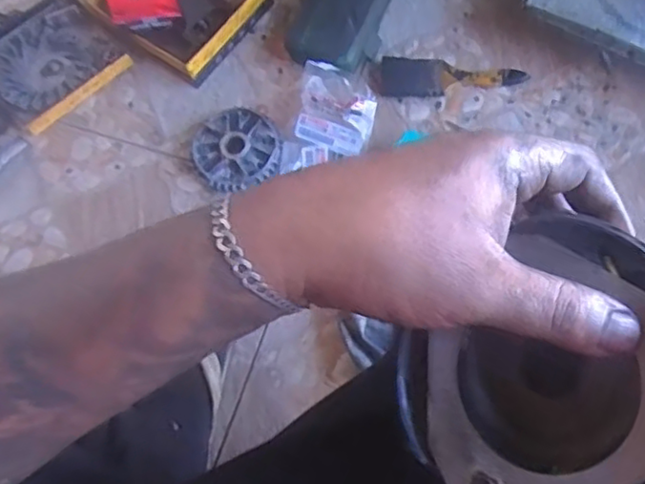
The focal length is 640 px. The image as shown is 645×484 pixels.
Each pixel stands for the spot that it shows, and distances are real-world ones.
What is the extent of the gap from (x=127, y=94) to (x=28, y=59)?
0.414ft

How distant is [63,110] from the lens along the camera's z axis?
838 millimetres

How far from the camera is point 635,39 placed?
2.461ft

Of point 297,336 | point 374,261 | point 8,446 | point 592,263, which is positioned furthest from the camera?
point 297,336

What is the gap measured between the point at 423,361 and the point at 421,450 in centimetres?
3.2

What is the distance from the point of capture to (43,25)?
855 mm

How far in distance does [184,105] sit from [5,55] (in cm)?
22.8

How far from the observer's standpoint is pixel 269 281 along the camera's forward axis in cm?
20.9

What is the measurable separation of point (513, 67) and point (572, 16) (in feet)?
0.315

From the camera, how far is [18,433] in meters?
0.245

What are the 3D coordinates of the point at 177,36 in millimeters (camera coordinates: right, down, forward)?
(-179, -259, 826)

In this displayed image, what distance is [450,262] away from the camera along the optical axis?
197 mm

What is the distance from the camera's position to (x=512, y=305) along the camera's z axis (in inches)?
7.82

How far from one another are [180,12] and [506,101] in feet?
1.412

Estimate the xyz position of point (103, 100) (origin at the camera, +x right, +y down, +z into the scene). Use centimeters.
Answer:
(-27.0, -17.9, 84.4)

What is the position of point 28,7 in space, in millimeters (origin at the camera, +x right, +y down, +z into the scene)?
(-375, -305, 874)

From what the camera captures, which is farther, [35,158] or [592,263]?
[35,158]

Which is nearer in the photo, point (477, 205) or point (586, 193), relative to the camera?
point (477, 205)

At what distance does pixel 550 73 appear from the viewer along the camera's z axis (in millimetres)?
798

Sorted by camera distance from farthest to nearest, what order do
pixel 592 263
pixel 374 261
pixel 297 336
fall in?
pixel 297 336, pixel 592 263, pixel 374 261

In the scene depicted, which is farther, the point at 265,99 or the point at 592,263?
the point at 265,99

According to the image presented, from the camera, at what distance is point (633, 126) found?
0.769 metres

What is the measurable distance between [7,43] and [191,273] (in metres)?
0.775
